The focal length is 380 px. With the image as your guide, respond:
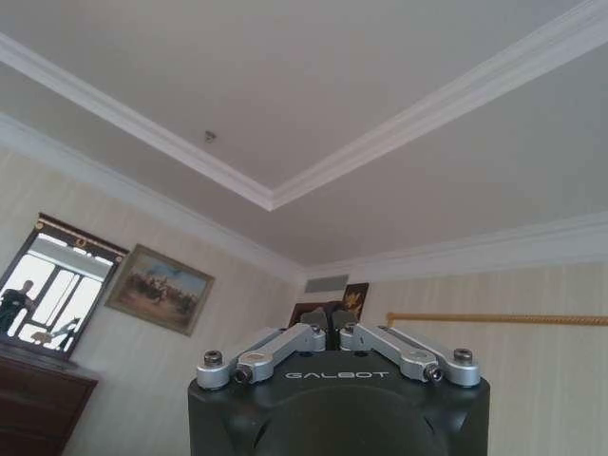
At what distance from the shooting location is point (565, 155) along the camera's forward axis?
1.577 m

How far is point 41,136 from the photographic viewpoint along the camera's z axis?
309.9cm

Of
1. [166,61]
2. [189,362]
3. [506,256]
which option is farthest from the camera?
[189,362]

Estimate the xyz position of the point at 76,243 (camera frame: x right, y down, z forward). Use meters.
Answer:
(-1.925, 0.088, 3.123)

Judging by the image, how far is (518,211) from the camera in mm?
2051

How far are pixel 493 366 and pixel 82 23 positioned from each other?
9.247ft

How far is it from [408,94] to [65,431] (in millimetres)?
3007

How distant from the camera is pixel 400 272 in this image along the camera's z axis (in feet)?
9.694

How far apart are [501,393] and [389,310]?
3.459ft

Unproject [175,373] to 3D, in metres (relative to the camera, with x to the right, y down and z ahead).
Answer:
(-1.188, 1.281, 3.393)

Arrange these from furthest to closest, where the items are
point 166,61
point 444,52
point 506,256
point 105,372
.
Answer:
1. point 105,372
2. point 506,256
3. point 166,61
4. point 444,52

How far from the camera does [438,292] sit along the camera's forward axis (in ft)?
8.338

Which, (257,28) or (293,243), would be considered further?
(293,243)

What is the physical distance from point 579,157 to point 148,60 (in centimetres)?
215.7

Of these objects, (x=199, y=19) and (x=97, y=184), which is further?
(x=97, y=184)

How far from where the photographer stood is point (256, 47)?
67.91 inches

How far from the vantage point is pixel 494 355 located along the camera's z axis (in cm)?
200.9

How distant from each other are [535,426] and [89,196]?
3548 mm

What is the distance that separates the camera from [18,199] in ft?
9.823

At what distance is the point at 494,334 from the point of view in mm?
2065

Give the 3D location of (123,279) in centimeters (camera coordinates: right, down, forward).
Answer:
(-160.7, 41.2, 329.5)

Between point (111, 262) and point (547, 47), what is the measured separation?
3.312 m

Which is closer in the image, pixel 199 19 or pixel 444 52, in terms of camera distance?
pixel 444 52
